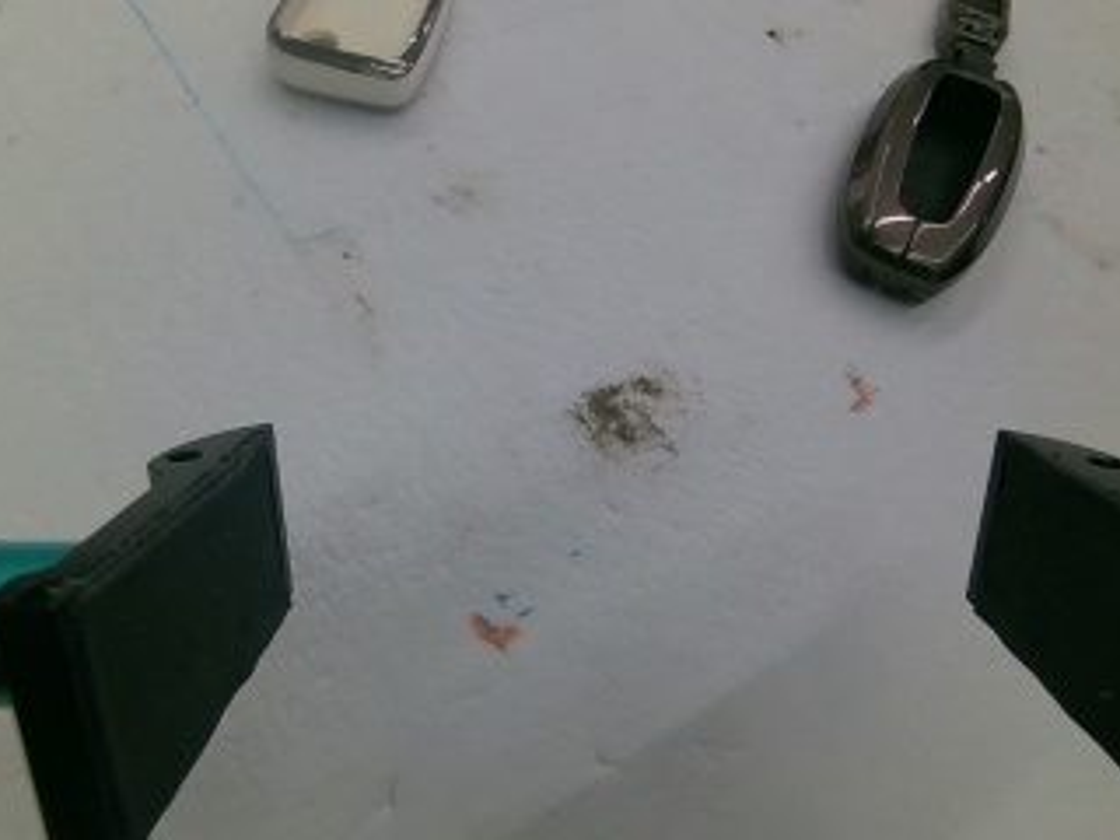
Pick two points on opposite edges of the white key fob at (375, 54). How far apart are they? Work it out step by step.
Physical span: about 4.2 cm
Edge pixels: (271, 54), (432, 54)
Span in pixels = 432 - 271 = 161 px
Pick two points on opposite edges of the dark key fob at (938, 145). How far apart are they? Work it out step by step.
Physical span: about 3.9 cm
Edge pixels: (869, 122), (1015, 171)
Span in pixels = sqrt((1015 - 869)^2 + (171 - 122)^2) = 154 px
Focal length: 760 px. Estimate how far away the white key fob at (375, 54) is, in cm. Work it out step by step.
Depth = focal length * physical span / span in pixels = 760 * 4.2 / 161 = 19.8 cm
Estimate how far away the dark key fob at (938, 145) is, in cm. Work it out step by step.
Depth = focal length * physical span / span in pixels = 760 * 3.9 / 154 = 19.2 cm
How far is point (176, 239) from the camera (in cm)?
17.8
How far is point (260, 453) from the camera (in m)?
0.089
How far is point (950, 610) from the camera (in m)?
0.149
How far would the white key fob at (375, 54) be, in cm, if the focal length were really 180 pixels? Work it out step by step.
Depth = focal length * physical span / span in pixels = 180 * 4.2 / 161 = 4.7 cm
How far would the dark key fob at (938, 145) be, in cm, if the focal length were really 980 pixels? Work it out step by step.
Depth = focal length * physical span / span in pixels = 980 * 3.9 / 154 = 24.8 cm
